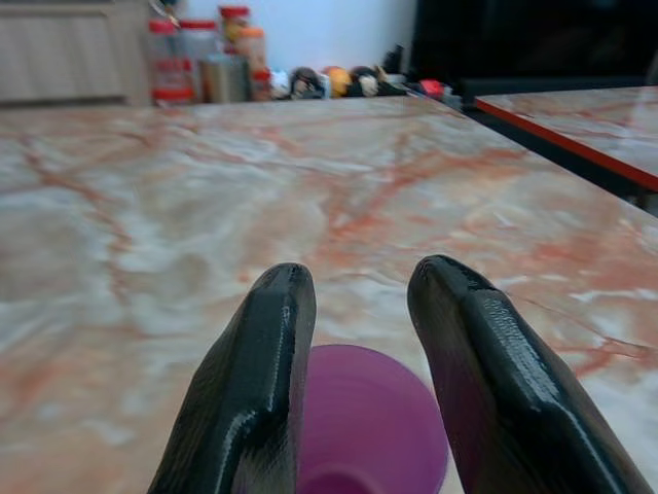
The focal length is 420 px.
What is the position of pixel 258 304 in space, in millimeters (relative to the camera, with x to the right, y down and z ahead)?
(-13, 10, 73)

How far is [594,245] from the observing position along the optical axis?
15.61 inches

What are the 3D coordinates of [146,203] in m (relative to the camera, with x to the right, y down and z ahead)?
(-0.203, -0.051, 0.451)

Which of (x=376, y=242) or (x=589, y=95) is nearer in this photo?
(x=376, y=242)

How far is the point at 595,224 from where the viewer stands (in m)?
0.43

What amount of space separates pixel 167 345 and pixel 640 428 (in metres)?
0.29

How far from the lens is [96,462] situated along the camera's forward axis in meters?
0.21

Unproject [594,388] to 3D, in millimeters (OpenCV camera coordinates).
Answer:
(162, 86, 255)

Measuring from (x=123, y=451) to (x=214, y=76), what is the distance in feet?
3.46

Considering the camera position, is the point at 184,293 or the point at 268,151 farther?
the point at 268,151

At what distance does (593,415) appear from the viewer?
5.9cm

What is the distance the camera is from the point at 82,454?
217 mm

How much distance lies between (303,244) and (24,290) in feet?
0.75

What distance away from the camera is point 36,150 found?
0.58 metres

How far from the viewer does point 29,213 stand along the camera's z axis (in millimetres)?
427

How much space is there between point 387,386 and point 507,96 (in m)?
0.94

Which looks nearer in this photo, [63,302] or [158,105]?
[63,302]

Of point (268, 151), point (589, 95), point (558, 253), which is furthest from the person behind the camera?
point (589, 95)

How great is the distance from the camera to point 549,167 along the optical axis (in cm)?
56.5

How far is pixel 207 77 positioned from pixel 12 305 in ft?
3.08

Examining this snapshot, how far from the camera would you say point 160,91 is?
1054 mm

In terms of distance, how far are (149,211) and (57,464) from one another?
27.4 centimetres

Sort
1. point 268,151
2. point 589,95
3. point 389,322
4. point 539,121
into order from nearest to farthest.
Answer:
1. point 389,322
2. point 268,151
3. point 539,121
4. point 589,95
